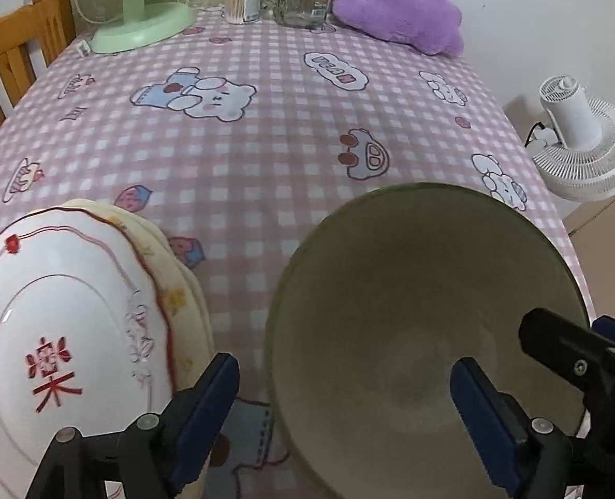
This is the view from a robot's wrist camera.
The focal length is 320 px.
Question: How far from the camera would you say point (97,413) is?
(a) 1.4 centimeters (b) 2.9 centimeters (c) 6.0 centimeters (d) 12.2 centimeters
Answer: (d) 12.2 centimeters

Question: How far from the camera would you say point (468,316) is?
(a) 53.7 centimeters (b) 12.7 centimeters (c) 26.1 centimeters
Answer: (b) 12.7 centimeters

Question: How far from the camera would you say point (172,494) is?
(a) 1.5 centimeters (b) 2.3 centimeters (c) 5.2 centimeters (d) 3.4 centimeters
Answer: (c) 5.2 centimeters

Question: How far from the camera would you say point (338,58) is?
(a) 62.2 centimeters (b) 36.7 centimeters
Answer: (b) 36.7 centimeters

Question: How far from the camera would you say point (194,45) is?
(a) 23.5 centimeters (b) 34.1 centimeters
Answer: (b) 34.1 centimeters

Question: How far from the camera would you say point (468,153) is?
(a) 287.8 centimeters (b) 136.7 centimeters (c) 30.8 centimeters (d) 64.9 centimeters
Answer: (c) 30.8 centimeters

